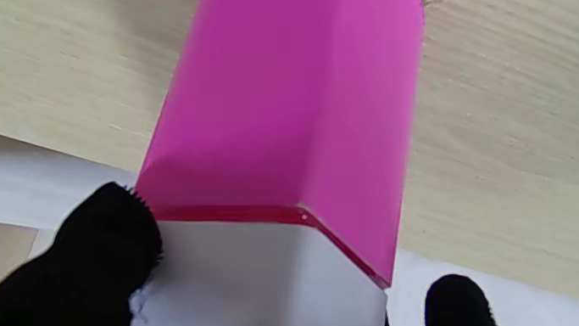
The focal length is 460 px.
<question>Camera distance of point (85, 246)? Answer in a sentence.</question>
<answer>Seen from the camera, point (85, 246) lies at a depth of 7.1cm.</answer>
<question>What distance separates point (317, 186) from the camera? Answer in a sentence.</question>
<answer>The camera sees point (317, 186) at a depth of 9.8cm.</answer>
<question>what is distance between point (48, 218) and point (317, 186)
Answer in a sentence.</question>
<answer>A string stretched from point (48, 218) to point (317, 186) would measure 31.6cm.</answer>
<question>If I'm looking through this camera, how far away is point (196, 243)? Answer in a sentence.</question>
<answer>In this image, the depth of point (196, 243) is roughly 9.9cm.</answer>
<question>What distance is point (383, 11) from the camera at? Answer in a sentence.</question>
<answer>From where the picture was taken, point (383, 11) is about 13.5cm away.</answer>
